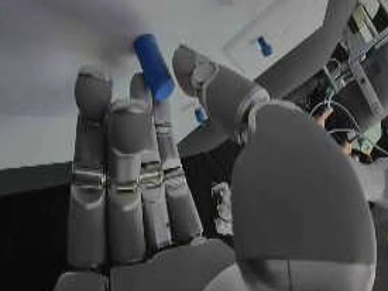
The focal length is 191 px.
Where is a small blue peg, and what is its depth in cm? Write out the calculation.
Location: (154, 67)
Edges: (139, 35), (166, 99)
Span in pixels = sqrt((166 - 139)^2 + (99 - 35)^2) = 69 px
True span ≈ 4.3 cm
Distance from the camera = focal length * true span / span in pixels = 191 * 4.3 / 69 = 11.9 cm
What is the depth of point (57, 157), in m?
0.203
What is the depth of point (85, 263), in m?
0.067
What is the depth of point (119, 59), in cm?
13.6
